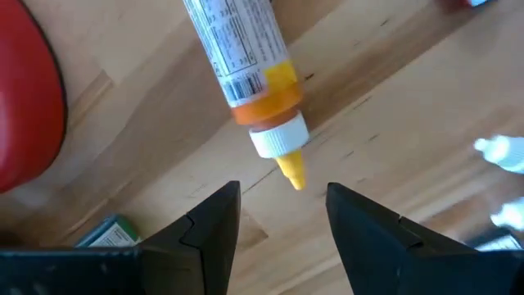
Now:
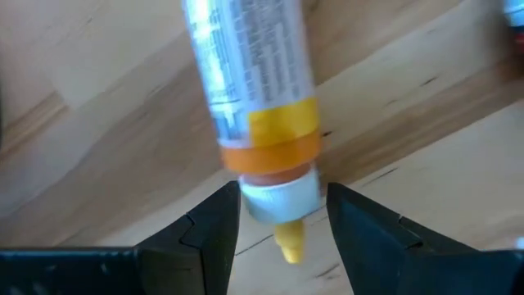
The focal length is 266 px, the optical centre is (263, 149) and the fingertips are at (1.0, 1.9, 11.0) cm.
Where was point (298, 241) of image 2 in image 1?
[299, 169]
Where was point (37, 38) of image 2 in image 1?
[85, 33]
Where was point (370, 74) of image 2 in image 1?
[336, 23]
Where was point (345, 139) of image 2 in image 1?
[324, 80]
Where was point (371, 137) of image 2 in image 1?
[345, 74]
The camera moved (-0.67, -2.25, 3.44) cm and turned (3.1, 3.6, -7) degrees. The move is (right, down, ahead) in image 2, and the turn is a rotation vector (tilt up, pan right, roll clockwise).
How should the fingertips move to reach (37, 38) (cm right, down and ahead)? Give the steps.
Same point in image 1: (85, 33)
Lens distortion: small
Corrected for the turn = (85, 33) rotated by (-3.1, -3.6, 7) degrees = (80, 23)
Parallax in x = 80 − 37 = 43 px
Pixels from centre = 80 − 263 = -183 px
Depth = (focal length × move right − pixels from centre × move ahead) / parallax = (266 × (-0.67) − (-183) × 3.44) / 43 = (-178.22 − (-629.52)) / 43 = 451.3 / 43 = 10.5 cm
Right of the camera ≈ -9.1 cm
Down from the camera ≈ -4.5 cm
Offset = (right, down, depth) − fingertips = (-9.1, -4.5, 10.5) − (1.0, 1.9, 11.0) = (-10.1, -6.4, -0.5) cm
Is that point where the fingertips would close? no
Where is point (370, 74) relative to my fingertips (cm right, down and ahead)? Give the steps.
Same point in image 1: (336, 23)
Lens distortion: small
Corrected for the turn = (336, 23) rotated by (-3.1, -3.6, 7) degrees = (330, 50)
Parallax in x = 330 − 370 = -40 px
Pixels from centre = 330 − 263 = 67 px
Depth = (focal length × move right − pixels from centre × move ahead) / parallax = (266 × (-0.67) − 67 × 3.44) / (-40) = (-178.22 − 230.48) / (-40) = -408.7 / (-40) = 10.2 cm
Right of the camera = (x − centre x) × depth / focal length = (370 − 263) × 10.2 / 266 = 4.1 cm
Down from the camera = (y − centre y) × depth / focal length = (74 − 149) × 10.2 / 266 = -2.9 cm
Offset = (right, down, depth) − fingertips = (4.1, -2.9, 10.2) − (1.0, 1.9, 11.0) = (3.1, -4.8, -0.8) cm
Is that point where the fingertips would close? no
